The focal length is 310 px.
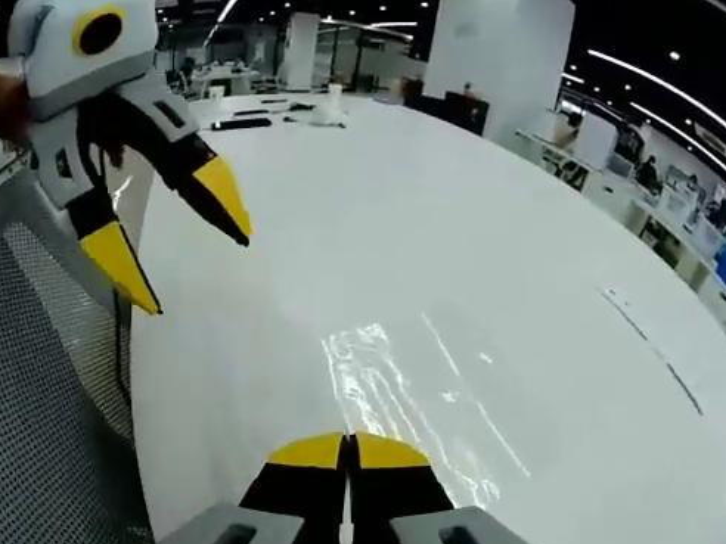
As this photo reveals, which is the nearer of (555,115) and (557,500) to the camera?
(557,500)

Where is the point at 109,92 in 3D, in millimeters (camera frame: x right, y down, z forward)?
(-138, -102, 107)

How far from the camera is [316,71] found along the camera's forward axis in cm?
520.7

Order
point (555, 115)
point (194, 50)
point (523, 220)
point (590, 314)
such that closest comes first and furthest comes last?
point (590, 314), point (523, 220), point (555, 115), point (194, 50)

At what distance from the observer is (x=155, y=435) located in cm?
14.6

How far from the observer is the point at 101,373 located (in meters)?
0.161

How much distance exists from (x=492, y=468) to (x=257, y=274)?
259 mm

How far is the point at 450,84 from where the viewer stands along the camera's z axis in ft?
7.890

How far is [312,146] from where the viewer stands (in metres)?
0.630

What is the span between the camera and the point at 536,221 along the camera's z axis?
0.539 m

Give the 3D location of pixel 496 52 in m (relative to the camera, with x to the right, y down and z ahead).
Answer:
(1.105, -1.776, 1.882)

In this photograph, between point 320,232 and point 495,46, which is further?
point 495,46

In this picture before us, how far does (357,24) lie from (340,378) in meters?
6.567

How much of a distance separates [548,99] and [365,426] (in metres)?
3.084

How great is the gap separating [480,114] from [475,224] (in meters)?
2.149

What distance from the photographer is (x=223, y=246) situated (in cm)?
31.0

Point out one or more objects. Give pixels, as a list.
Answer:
- clear bag (410,398)

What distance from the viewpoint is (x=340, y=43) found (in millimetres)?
4828
